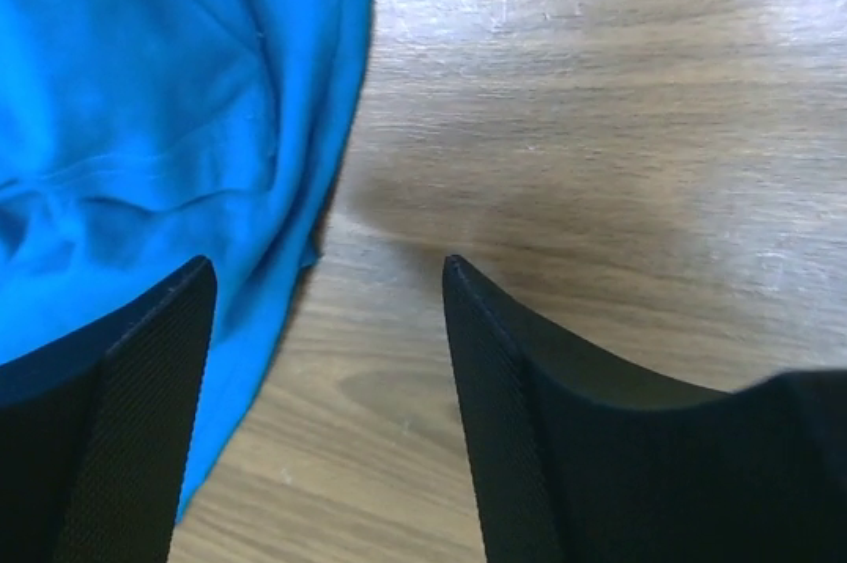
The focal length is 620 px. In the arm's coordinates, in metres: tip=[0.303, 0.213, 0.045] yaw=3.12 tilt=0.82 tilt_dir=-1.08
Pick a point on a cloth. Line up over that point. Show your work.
Cloth: pixel (103, 77)
Where the gripper would land: (377, 243)
Gap right in the image ~ -0.058 m
Gap up in the image ~ 0.047 m
Image right, in the arm's axes = (cos(yaw), sin(yaw)) = (cos(3.12), sin(3.12)) = (-1.000, 0.022)
Image up, in the arm's axes = (-sin(yaw), cos(yaw)) = (-0.022, -1.000)
Move = gap right * image right + gap up * image up = -0.058 * (-1.000, 0.022) + 0.047 * (-0.022, -1.000) = (0.057, -0.048) m
Goal = tip + move = (0.303, 0.213) + (0.057, -0.048) = (0.360, 0.165) m
Distance to move = sqrt(0.057**2 + (-0.048)**2) = 0.075 m
Lined up before moving (within 0.02 m)? 0.075 >= 0.02, so no
